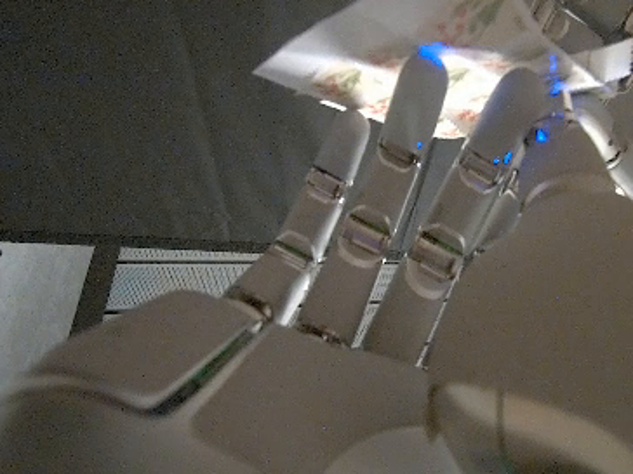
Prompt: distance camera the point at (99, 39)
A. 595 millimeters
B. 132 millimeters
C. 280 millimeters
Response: A

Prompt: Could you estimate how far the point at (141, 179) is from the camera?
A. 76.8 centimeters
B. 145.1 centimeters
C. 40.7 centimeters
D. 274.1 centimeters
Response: A

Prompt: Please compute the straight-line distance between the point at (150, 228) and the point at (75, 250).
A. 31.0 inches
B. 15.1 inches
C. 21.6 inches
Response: A

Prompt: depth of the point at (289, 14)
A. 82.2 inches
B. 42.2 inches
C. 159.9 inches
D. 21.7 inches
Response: D

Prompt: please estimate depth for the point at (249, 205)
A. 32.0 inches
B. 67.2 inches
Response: A

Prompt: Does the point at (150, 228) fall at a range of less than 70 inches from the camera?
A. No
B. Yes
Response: B

